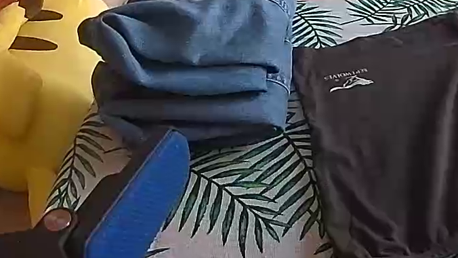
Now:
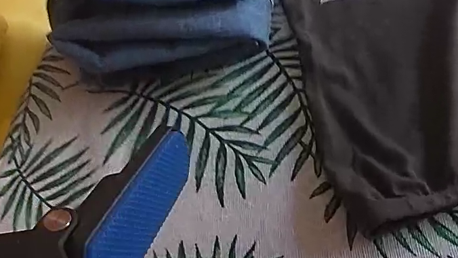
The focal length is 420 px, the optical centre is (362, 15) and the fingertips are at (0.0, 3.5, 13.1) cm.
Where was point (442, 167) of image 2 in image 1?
[421, 235]
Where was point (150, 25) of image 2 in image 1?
[187, 110]
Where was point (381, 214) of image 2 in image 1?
out of view
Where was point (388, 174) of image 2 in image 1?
[376, 238]
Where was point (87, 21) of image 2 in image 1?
[132, 102]
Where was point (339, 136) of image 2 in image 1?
[339, 207]
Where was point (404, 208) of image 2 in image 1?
out of view
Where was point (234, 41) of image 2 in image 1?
[256, 126]
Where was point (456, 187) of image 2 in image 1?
[431, 251]
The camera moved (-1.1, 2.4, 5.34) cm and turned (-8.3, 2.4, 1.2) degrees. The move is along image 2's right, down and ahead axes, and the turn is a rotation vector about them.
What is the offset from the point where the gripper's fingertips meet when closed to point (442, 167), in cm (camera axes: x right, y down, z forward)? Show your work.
Match in image 1: (421, 235)
Lens distortion: too large to triangulate
Depth ≈ 19.7 cm
Right of the camera ≈ 4.0 cm
Down from the camera ≈ 7.6 cm
From the fingertips = (right, down, depth) - fingertips = (4.0, 7.6, 19.7) - (0.0, 3.5, 13.1) = (4.0, 4.1, 6.6) cm
If I closed now, would that point be between the fingertips? no
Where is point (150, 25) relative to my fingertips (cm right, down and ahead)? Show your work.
Match in image 1: (187, 110)
Lens distortion: too large to triangulate
Depth ≈ 21.9 cm
Right of the camera ≈ -12.2 cm
Down from the camera ≈ 0.6 cm
From the fingertips = (right, down, depth) - fingertips = (-12.2, 0.6, 21.9) - (0.0, 3.5, 13.1) = (-12.2, -2.9, 8.8) cm
If I closed now, would that point be between the fingertips? no
